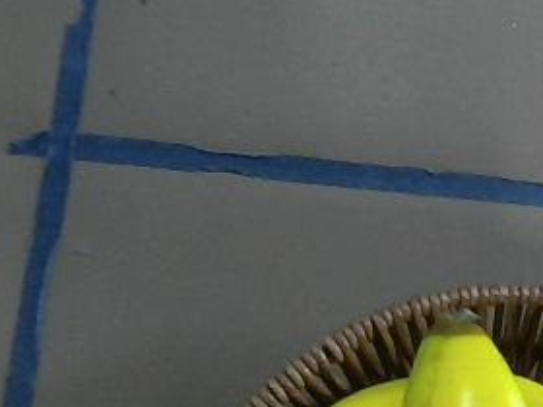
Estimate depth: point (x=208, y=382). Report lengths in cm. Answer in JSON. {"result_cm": 32.2}
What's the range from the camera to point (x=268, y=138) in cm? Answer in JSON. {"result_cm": 33.5}
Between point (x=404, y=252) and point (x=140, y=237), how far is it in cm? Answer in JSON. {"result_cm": 9.5}
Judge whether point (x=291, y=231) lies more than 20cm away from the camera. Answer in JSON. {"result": true}
